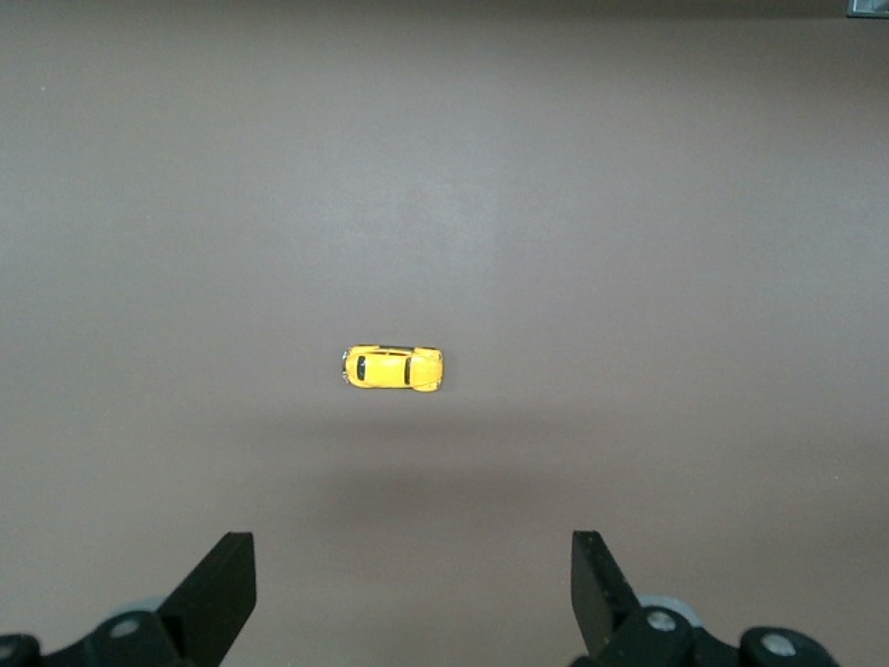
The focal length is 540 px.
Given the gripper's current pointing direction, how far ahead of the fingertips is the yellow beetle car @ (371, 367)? Approximately 41.2 centimetres.
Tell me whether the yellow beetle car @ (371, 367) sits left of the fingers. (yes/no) yes
